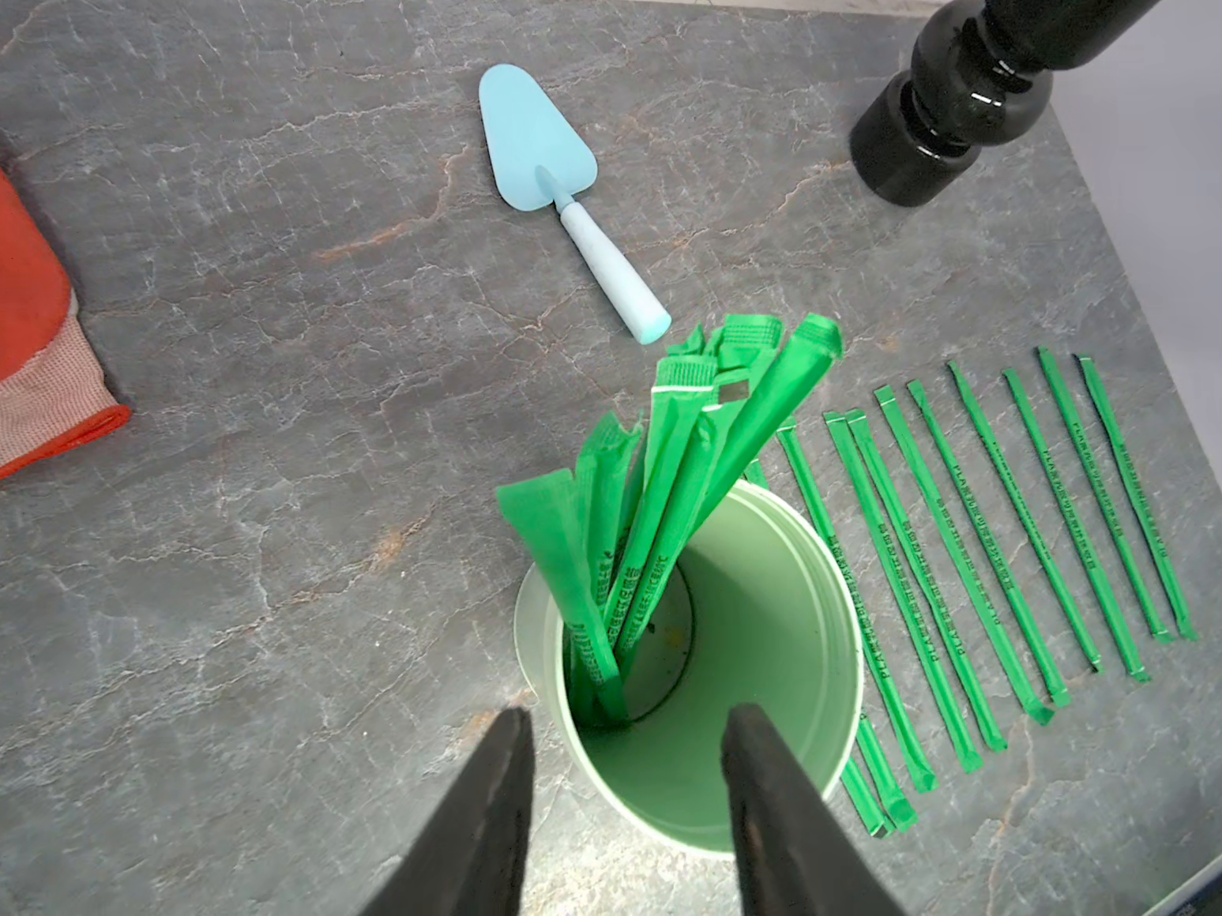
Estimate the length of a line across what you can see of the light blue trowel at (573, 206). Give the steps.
Physical size ≈ 19.6 cm
Opposite edges: (478, 88), (669, 325)
Size in pixels = √((669 − 478)² + (325 − 88)²) = 304 px
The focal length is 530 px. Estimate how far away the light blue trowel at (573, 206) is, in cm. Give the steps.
Distance = focal length × physical size / size in pixels = 530 × 19.6 / 304 = 34.2 cm
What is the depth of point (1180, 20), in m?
0.469
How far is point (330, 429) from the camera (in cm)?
29.8
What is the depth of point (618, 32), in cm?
42.1
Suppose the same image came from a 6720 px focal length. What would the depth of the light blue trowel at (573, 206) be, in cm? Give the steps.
Distance = focal length × physical size / size in pixels = 6720 × 19.6 / 304 = 433.3 cm
